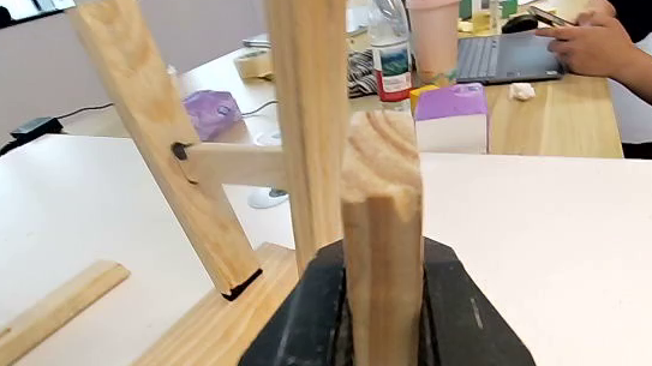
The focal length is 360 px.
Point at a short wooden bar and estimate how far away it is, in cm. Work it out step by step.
Pixel: (381, 293)
Opposite edges: (351, 310), (419, 310)
Size in the image = 419 − 351 = 68 px
True size ≈ 1.3 cm
Distance from the camera = focal length × true size ÷ size in the image = 360 × 1.3 ÷ 68 = 6.9 cm
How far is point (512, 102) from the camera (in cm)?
61.8
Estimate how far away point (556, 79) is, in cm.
67.0
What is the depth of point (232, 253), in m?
0.30
